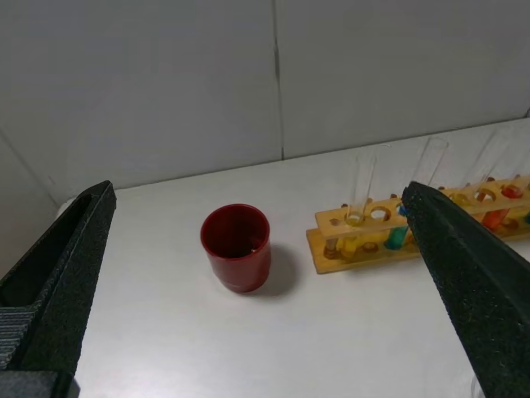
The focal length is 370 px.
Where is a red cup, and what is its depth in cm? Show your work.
Position in the image: (236, 229)
Edge pixels: (233, 204), (238, 292)
Span in pixels = sqrt((238 - 233)^2 + (292 - 204)^2) = 88 px
Actual span: about 10.9 cm
Distance = focal length * actual span / span in pixels = 370 * 10.9 / 88 = 45.8 cm
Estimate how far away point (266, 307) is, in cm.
46.4
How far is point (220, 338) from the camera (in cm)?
44.7
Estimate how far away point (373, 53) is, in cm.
49.6
